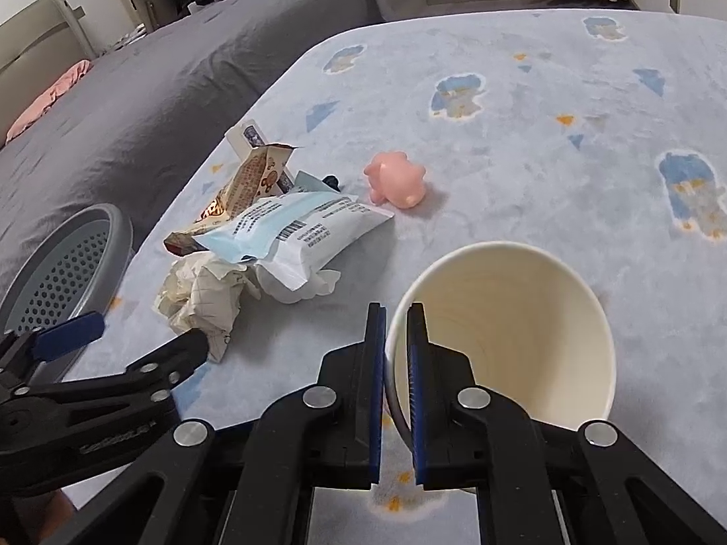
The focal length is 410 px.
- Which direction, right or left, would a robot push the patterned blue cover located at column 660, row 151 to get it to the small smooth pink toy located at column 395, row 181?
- left
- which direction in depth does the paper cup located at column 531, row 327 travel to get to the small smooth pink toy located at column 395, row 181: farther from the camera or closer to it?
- farther
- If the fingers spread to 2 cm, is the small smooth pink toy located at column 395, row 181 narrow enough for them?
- no
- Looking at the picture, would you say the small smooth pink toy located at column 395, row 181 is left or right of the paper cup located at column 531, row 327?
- left
